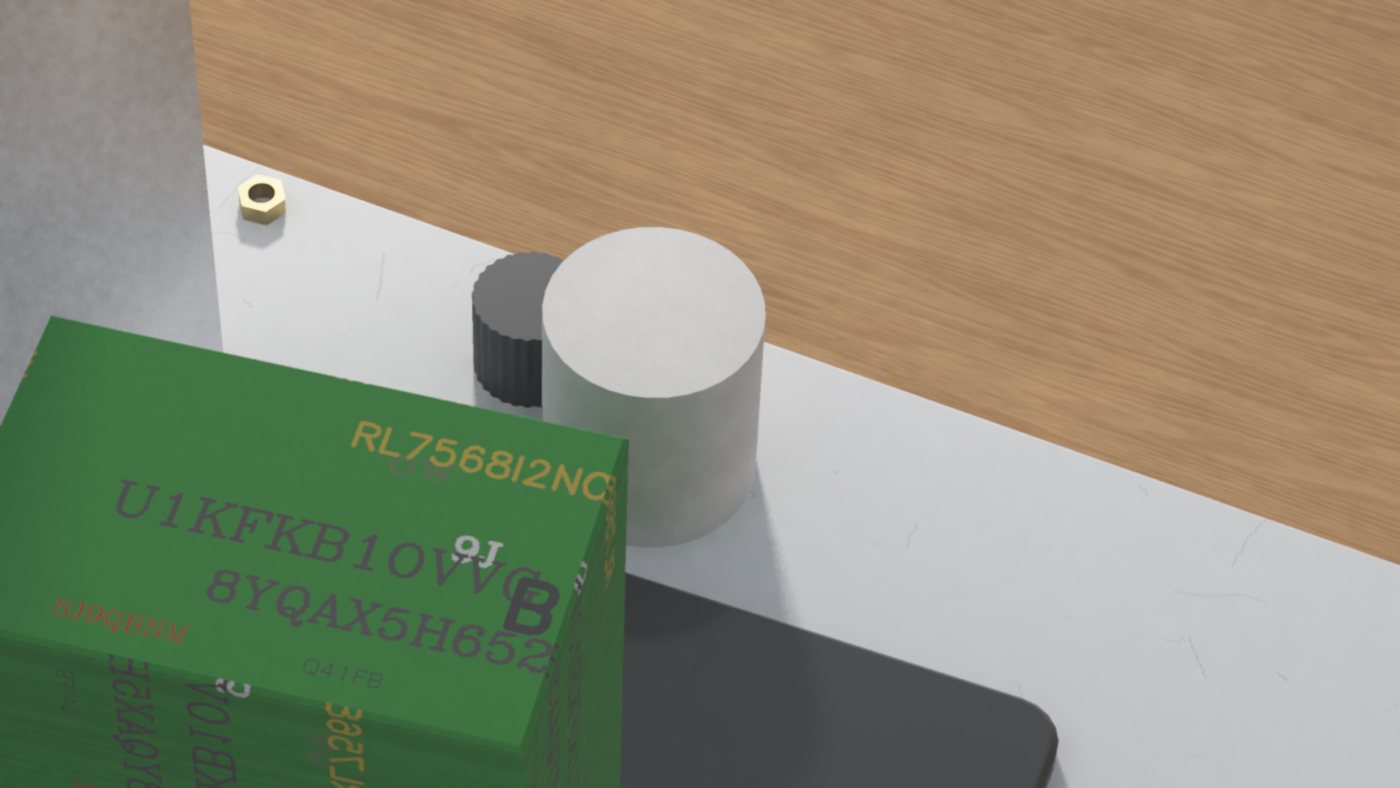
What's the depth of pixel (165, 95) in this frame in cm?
79.3 cm
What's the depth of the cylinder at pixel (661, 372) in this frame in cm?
81.4 cm
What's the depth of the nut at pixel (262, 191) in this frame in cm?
90.5 cm
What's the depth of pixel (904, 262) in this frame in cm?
188.2 cm
